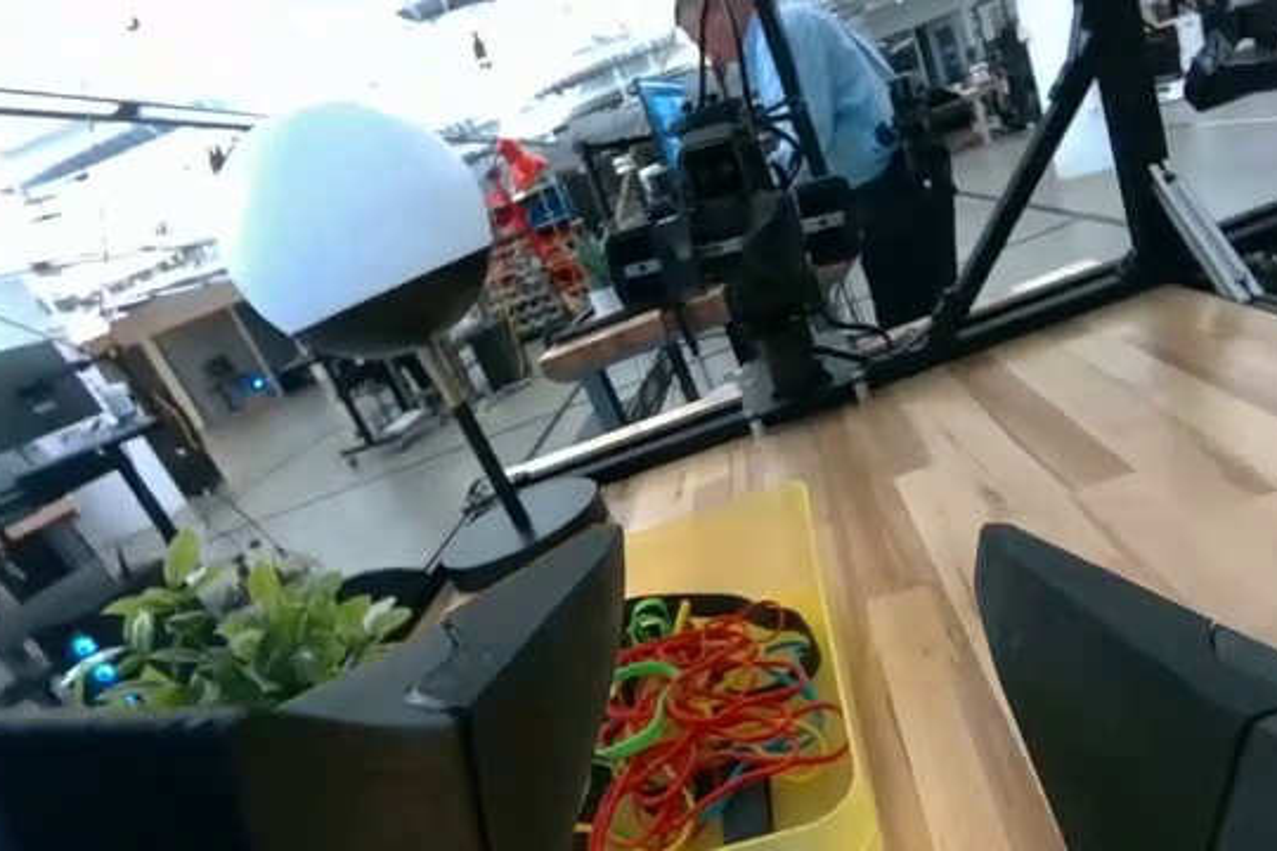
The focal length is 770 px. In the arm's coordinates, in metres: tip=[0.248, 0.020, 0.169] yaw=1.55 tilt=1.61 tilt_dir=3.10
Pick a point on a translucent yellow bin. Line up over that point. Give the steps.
Translucent yellow bin: pixel (739, 547)
Going straight down, the gripper lands: below the picture
Error right in the picture: about -0.070 m
Error up in the picture: about 0.317 m
Picture right, in the arm's axes = (cos(yaw), sin(yaw)) = (cos(1.55), sin(1.55)) = (0.021, 1.000)
Picture up, in the arm's axes = (-sin(yaw), cos(yaw)) = (-1.000, 0.021)
Move = error right * picture right + error up * picture up = -0.070 * (0.021, 1.000) + 0.317 * (-1.000, 0.021) = (-0.318, -0.063) m
Goal = tip + move = (0.248, 0.020) + (-0.318, -0.063) = (-0.070, -0.043) m
Distance to move = sqrt((-0.318)^2 + (-0.063)^2) = 0.324 m
Lined up to begin with (within 0.02 m)? 0.324 >= 0.02, so no
